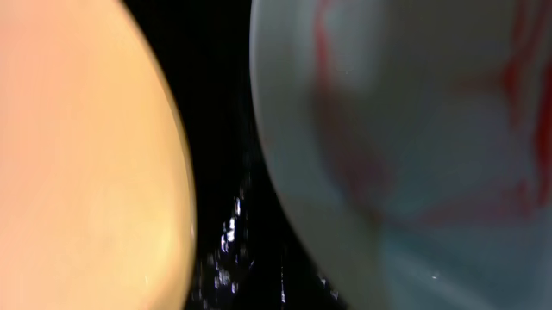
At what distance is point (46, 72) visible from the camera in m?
0.091

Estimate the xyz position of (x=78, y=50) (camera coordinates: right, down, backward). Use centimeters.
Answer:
(-6.2, -3.3, -8.8)

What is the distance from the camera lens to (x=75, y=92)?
91 mm

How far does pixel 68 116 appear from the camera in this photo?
0.093 m

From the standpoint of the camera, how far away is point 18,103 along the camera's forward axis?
0.093 meters

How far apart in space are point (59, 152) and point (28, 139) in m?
0.012

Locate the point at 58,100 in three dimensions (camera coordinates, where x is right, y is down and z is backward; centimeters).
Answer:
(-7.2, -1.8, -9.2)

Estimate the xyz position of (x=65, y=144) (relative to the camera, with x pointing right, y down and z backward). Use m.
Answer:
(-0.070, -0.003, -0.094)

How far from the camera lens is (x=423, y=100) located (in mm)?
80

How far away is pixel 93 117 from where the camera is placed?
92mm

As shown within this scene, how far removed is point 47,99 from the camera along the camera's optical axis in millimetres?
92

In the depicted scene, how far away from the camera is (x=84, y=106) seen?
0.300 ft

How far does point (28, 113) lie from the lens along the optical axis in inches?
3.69
